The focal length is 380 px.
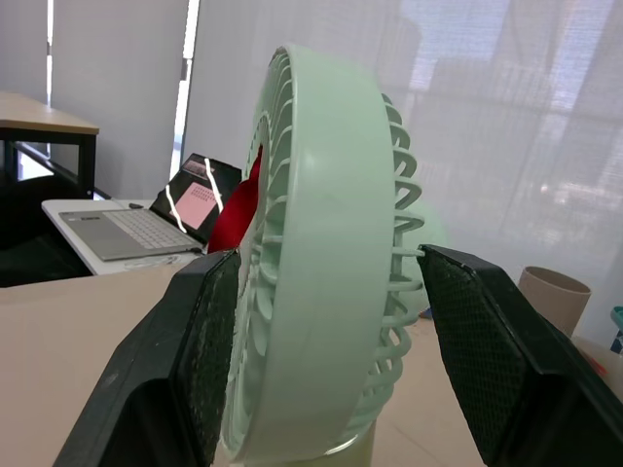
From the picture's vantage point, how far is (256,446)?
89mm

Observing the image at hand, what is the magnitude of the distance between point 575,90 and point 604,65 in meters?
0.05

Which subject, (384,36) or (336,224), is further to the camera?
(384,36)

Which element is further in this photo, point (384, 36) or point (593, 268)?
point (384, 36)

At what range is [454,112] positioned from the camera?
0.75 m

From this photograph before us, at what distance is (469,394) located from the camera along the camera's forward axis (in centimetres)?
7.6

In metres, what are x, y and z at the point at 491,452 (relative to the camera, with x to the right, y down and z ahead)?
(0.032, 0.040, 0.067)

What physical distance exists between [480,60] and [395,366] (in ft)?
2.48

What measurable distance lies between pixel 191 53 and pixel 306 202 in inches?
52.63

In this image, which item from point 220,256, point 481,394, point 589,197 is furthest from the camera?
point 589,197

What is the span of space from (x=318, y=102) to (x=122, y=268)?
0.69 meters

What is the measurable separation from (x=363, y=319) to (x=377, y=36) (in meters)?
0.89

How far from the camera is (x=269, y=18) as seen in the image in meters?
1.02

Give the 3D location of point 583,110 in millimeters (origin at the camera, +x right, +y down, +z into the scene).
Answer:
(446, -200, 618)

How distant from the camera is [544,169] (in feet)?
2.17

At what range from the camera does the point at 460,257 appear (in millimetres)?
88

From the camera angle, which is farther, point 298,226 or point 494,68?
point 494,68

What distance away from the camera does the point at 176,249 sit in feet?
2.65

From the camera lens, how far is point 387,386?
0.11 m

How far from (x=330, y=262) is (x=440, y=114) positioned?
76.7 centimetres

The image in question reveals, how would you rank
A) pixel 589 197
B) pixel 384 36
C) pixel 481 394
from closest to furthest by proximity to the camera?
pixel 481 394 → pixel 589 197 → pixel 384 36

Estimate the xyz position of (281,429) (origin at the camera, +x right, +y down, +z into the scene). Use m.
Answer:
(-0.007, 0.044, 0.085)

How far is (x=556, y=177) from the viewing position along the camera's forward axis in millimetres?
652
